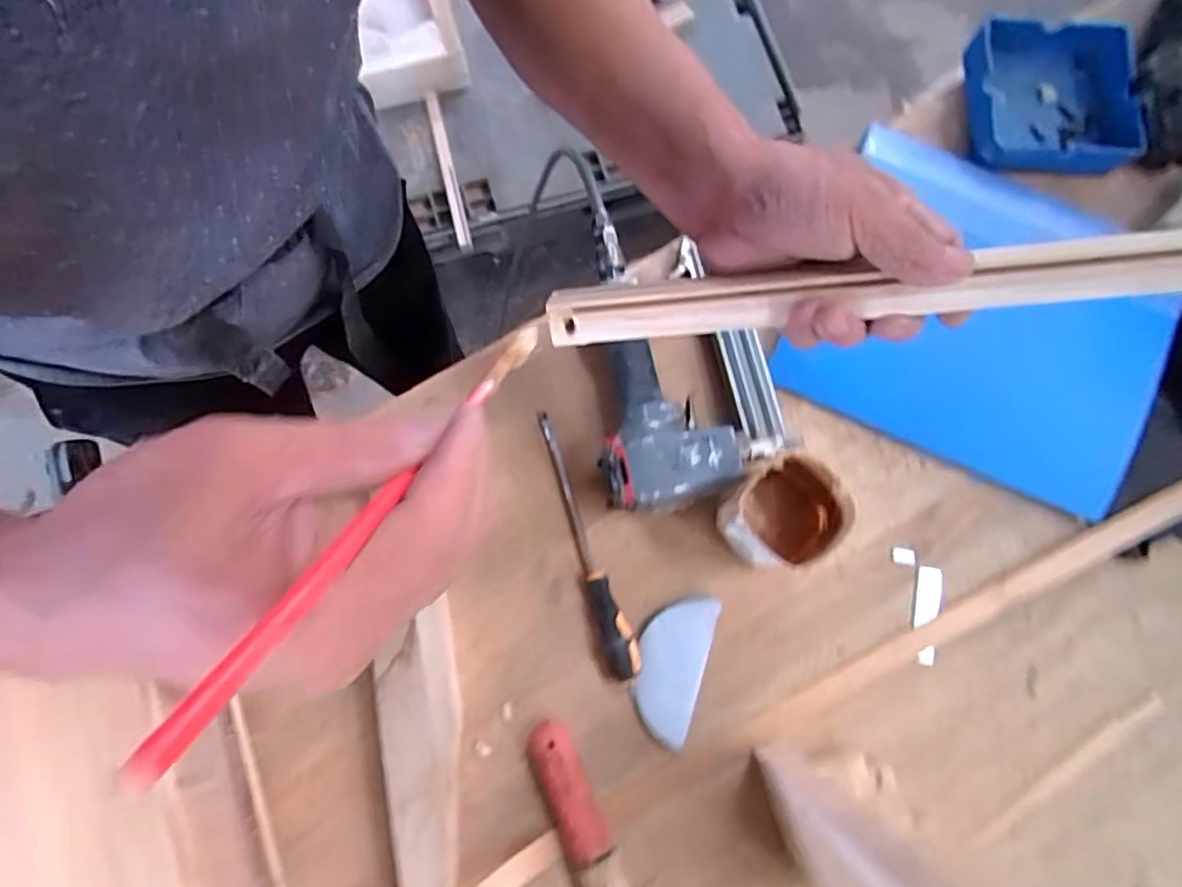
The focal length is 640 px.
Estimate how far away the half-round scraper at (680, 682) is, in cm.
51.8
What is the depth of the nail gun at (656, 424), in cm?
54.6
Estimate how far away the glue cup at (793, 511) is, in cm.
51.1
